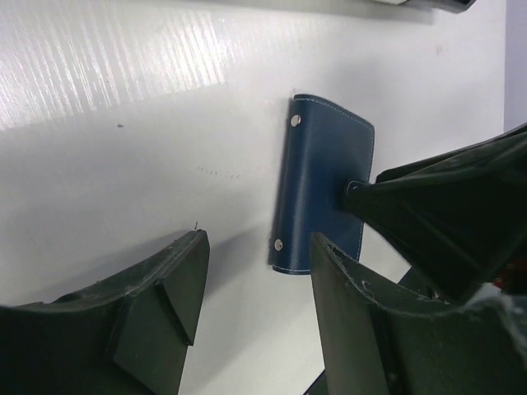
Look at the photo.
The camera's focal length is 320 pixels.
Prompt: Along the approach direction, how far is the dark blue wallet at 330,140 past the fingertips in cm? Round it. Reply in plain English.
Response: 7cm ahead.

Prompt: What's the sideways correction so the jaws line up with the dark blue wallet at 330,140 in cm? Round it. Reply in plain English.
Response: Approximately 4cm right.

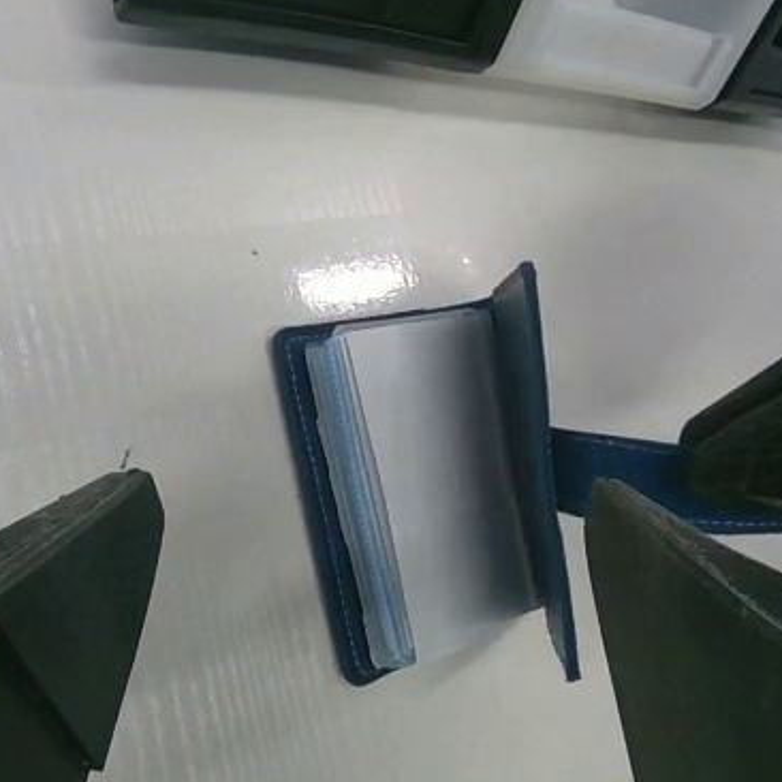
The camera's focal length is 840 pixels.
Prompt: Along the approach direction, how far is the dark blue wallet at 554,464 past the fingertips in cm? Round it. Reply in plain English.
Response: 5cm ahead.

Prompt: What's the sideways correction so the jaws line up with the dark blue wallet at 554,464 in cm? Round it. Reply in plain English.
Response: Approximately 5cm right.

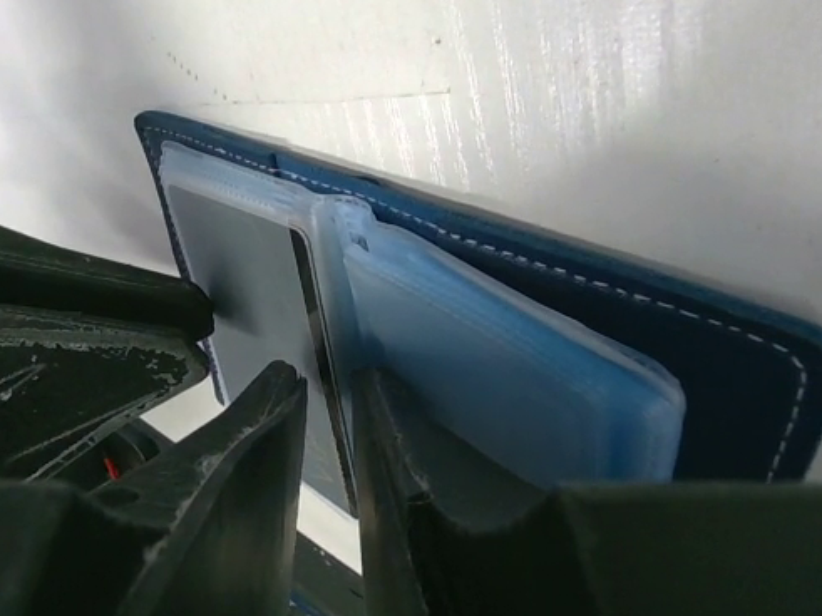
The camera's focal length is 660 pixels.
Prompt: What's the sideways correction so the jaws line up with the dark blue card holder at 759,372 in cm? Round it. Reply in plain English.
Response: Approximately 5cm right.

